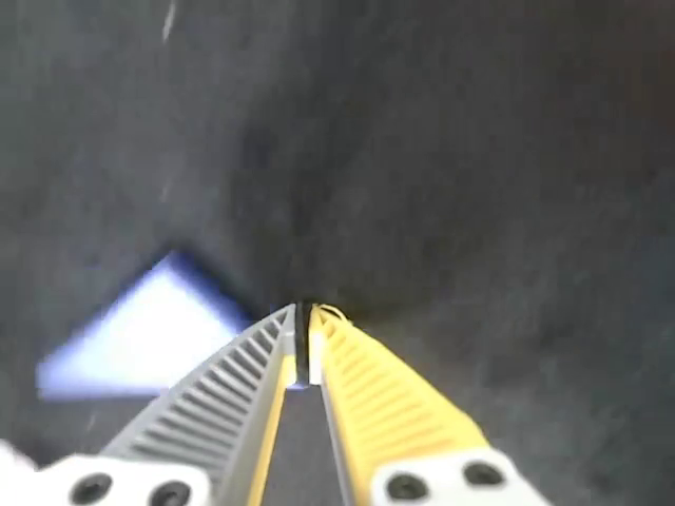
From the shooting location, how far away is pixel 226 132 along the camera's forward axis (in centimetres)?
10.4

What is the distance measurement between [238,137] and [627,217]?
9.1 centimetres

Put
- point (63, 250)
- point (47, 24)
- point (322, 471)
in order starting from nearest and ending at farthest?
point (47, 24) → point (63, 250) → point (322, 471)

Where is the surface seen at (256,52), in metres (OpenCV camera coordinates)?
(-0.014, -0.039, 0.097)

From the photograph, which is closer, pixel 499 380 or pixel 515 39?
pixel 515 39

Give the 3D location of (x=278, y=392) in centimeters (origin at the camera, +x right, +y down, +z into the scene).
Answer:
(-1.0, 3.2, 10.4)

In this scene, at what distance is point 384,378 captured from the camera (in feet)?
0.316

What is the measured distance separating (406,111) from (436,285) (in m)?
0.044

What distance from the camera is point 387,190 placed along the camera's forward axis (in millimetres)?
110

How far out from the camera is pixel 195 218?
0.113 m

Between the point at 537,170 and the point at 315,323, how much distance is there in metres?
0.061

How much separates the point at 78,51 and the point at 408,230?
0.080 meters

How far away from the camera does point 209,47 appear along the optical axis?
96mm

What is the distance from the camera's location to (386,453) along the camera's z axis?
7.9cm

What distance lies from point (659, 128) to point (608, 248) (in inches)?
1.15

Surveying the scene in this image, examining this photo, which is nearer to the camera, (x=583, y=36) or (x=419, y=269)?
(x=583, y=36)

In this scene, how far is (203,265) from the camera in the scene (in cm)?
11.8

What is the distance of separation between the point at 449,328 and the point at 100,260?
9.0cm

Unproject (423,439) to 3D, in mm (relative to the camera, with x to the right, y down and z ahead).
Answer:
(16, 32, 81)

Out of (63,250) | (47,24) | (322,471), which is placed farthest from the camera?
(322,471)

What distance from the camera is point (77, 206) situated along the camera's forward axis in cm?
11.1

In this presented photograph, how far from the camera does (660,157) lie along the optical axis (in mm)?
106

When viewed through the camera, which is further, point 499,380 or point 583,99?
point 499,380
